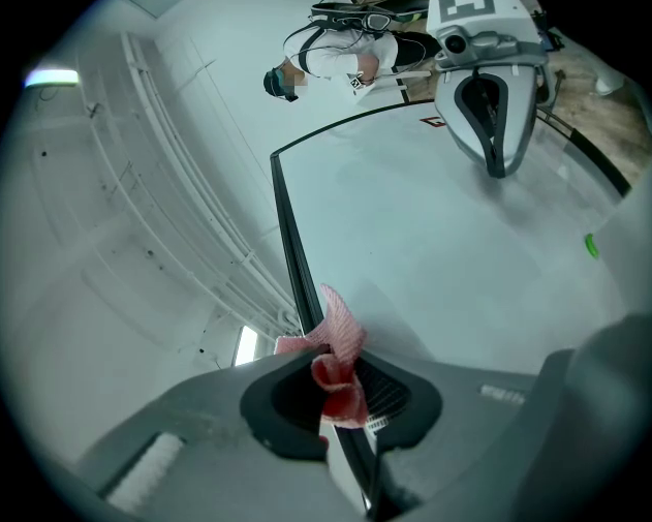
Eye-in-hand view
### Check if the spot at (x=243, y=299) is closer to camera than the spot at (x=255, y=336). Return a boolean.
False

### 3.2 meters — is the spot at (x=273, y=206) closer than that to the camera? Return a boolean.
True

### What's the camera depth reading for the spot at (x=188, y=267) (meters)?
About 1.58 meters

